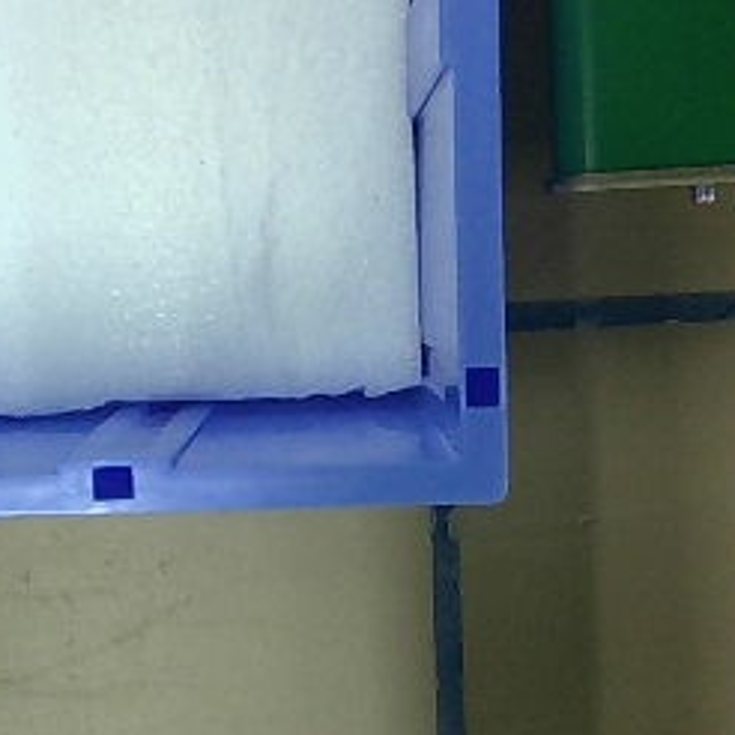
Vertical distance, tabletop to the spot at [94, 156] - 34 millimeters.
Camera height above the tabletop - 488 millimeters.
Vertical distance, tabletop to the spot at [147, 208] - 34 millimeters.
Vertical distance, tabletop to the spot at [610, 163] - 74 millimeters.
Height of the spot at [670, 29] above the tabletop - 74 millimeters.
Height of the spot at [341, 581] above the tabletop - 0 millimeters.
